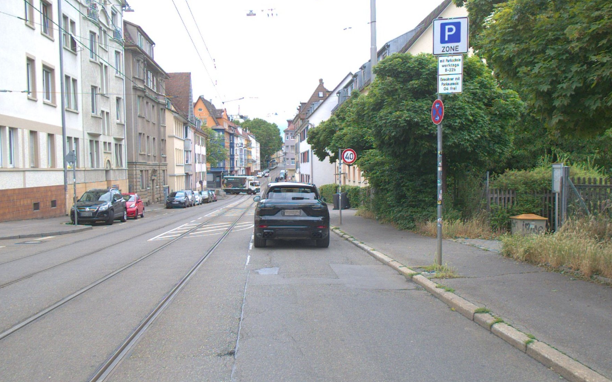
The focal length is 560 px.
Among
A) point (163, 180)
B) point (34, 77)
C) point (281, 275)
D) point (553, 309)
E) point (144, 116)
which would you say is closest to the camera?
point (553, 309)

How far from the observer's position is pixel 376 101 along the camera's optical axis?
56.5 ft

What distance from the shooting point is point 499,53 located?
777cm

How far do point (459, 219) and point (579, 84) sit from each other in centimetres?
941

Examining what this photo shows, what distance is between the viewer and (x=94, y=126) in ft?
116

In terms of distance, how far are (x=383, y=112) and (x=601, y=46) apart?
9.66 m

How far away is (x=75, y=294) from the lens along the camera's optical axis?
8.37 meters

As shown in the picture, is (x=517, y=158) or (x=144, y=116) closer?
(x=517, y=158)

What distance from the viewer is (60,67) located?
100 ft

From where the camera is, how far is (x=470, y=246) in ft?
42.8

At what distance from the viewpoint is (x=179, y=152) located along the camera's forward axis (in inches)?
2898

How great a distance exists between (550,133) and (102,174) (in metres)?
34.5

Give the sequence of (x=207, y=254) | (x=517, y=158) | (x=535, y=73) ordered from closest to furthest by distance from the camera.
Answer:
(x=535, y=73) < (x=207, y=254) < (x=517, y=158)

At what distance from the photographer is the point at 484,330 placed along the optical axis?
6351mm

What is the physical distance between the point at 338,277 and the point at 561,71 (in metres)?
4.79

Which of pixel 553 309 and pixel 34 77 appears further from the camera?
pixel 34 77

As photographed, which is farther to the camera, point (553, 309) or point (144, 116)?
point (144, 116)

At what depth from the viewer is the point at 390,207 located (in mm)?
21686

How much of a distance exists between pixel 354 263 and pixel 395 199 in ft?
28.8

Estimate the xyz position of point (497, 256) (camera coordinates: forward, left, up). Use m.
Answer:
(11.22, -3.84, -1.25)

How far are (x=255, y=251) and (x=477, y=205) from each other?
7.26m

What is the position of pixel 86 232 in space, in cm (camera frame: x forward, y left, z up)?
(2056, 810, -147)

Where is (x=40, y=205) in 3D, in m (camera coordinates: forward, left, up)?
(27.46, 13.11, -0.67)
